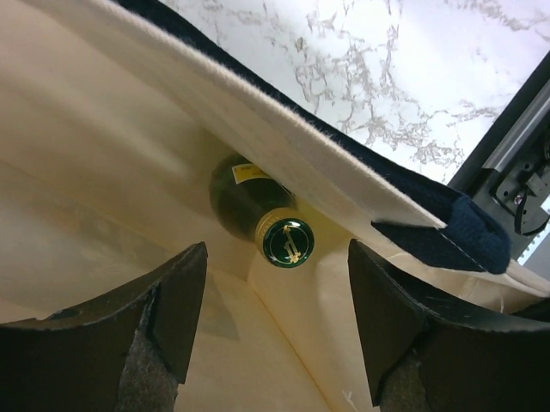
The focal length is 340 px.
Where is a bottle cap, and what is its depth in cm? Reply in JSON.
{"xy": [285, 240], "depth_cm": 15.8}
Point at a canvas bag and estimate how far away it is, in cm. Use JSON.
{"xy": [121, 100], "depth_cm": 28.8}
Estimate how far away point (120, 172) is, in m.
0.302
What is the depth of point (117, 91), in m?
0.286
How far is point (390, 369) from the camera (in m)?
0.092
